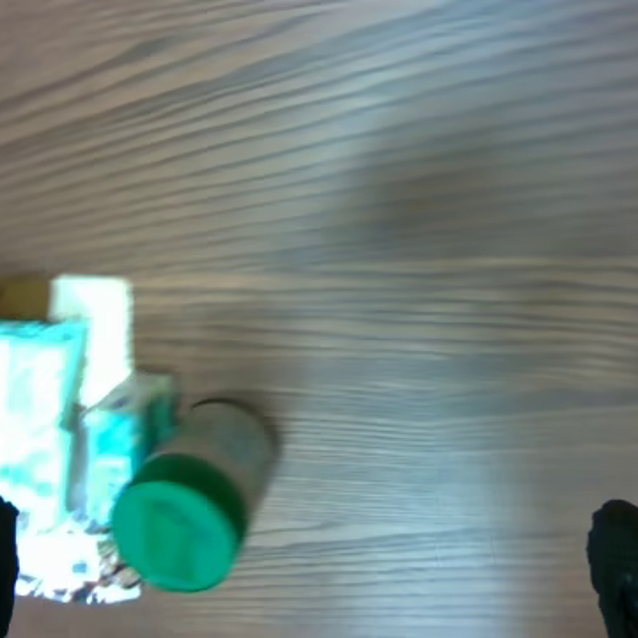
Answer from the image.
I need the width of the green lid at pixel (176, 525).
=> Approximately 6.1 centimeters.
